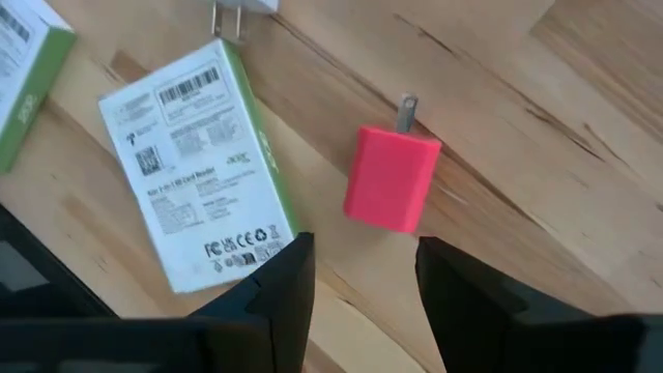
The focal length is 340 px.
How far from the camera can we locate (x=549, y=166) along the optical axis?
0.140m

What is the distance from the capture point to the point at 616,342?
0.038m

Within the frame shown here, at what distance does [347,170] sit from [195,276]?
0.101m

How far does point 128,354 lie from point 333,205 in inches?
5.33

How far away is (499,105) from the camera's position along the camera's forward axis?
14.1 centimetres

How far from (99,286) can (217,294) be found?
0.299ft

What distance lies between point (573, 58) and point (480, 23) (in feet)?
0.127

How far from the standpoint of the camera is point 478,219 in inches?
6.00

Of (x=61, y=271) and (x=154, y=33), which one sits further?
(x=61, y=271)

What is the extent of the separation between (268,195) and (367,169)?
0.056 metres

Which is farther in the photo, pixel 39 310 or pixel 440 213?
pixel 39 310

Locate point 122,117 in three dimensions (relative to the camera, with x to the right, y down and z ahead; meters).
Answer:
(-0.114, -0.036, 0.175)

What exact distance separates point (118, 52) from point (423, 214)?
0.187 metres

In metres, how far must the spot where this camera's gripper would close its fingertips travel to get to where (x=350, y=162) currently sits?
0.062

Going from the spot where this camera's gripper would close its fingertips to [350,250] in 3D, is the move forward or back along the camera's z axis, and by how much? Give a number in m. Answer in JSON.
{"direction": "forward", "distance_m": 0.062}

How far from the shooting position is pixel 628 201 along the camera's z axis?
0.135 m

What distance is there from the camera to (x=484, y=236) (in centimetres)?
15.3

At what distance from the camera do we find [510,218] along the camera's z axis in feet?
0.487

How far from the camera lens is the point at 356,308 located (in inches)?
6.95

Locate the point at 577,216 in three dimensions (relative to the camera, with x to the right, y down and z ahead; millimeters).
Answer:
(101, 13, 141)

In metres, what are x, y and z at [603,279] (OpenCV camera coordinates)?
(0.113, 0.040, 0.143)

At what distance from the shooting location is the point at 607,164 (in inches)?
5.31

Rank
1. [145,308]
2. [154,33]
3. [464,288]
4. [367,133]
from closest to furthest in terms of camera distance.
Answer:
[464,288], [367,133], [154,33], [145,308]

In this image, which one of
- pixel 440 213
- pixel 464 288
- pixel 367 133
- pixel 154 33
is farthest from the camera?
pixel 154 33

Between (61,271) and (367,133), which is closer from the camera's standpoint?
(367,133)

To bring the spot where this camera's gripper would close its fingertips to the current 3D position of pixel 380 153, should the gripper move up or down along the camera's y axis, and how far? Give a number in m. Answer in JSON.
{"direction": "up", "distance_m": 0.031}

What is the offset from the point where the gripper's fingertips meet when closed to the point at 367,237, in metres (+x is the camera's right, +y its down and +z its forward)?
(0.004, 0.007, 0.059)
